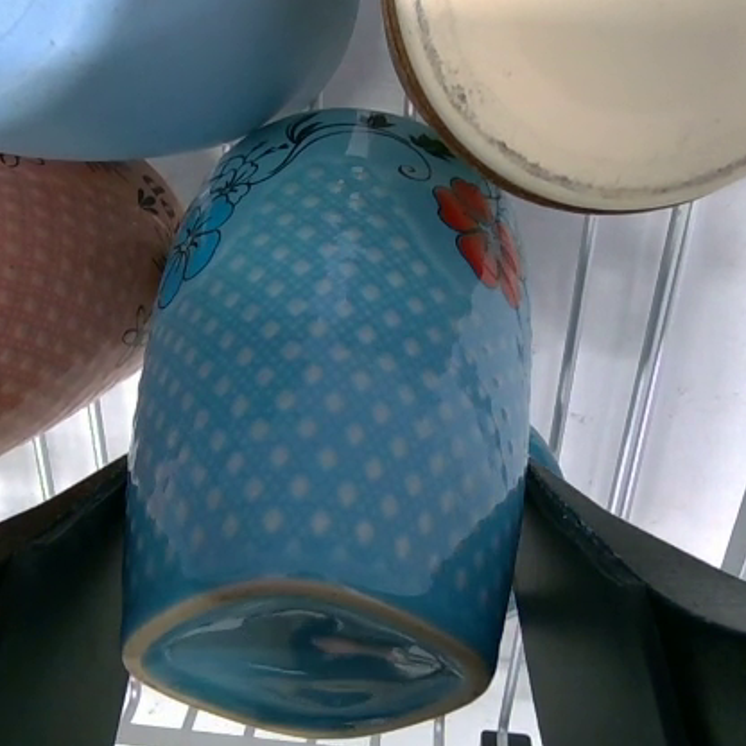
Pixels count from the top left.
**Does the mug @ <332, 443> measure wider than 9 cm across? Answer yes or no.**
No

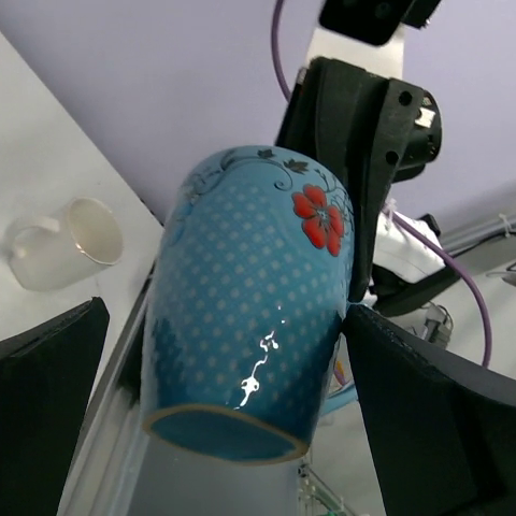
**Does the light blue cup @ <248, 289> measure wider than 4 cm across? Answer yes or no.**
Yes

